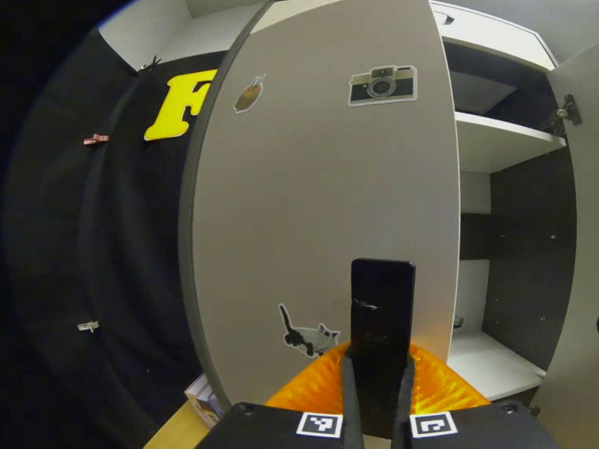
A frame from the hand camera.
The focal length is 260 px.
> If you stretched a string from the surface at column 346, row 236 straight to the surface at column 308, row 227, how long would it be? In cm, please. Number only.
2.6
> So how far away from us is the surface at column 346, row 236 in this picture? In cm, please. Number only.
15.4
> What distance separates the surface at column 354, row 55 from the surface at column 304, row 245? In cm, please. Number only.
17.8
